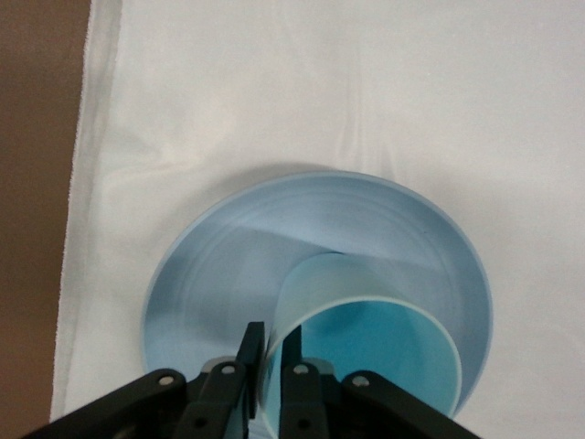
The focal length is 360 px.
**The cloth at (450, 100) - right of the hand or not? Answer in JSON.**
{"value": true}

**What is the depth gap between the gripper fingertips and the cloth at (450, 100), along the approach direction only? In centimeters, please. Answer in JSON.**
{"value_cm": 4.2}

